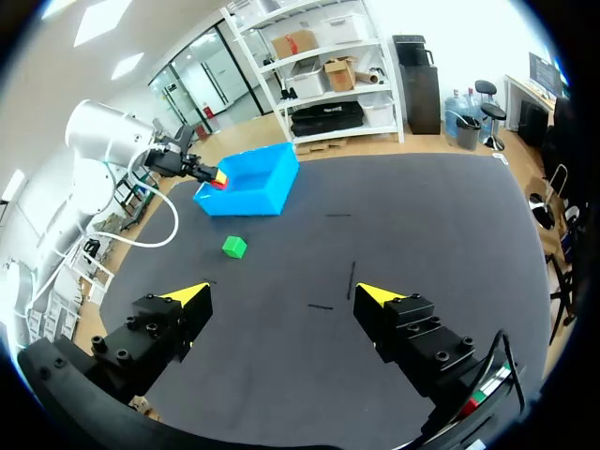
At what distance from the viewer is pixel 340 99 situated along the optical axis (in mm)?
1731

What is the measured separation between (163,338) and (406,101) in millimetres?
2171

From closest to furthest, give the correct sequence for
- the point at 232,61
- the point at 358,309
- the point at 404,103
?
the point at 358,309, the point at 404,103, the point at 232,61

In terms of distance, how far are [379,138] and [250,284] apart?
6.124 ft

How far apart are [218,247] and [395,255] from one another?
1.125 feet

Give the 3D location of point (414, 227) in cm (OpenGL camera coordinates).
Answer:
(19.8, -1.4, -26.9)

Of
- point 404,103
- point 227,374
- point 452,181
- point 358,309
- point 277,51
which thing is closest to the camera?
point 358,309

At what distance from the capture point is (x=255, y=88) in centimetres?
316.0

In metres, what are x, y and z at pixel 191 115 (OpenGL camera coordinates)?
(-2.218, 2.336, -3.675)

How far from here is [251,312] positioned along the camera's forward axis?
28.4cm

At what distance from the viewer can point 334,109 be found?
169.8 centimetres

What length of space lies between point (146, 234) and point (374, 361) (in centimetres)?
77.0

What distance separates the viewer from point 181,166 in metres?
0.342

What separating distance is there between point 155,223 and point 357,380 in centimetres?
76.2

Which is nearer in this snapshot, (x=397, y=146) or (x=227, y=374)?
(x=227, y=374)

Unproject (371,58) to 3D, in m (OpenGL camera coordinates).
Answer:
(0.779, 1.520, -1.301)

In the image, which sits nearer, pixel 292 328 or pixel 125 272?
pixel 292 328

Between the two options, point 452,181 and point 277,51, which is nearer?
point 452,181

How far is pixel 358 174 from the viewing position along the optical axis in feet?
1.294

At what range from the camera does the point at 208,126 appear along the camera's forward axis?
384.6 cm

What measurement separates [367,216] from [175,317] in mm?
316

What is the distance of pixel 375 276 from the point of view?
0.821ft

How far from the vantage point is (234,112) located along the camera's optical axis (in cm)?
360.8
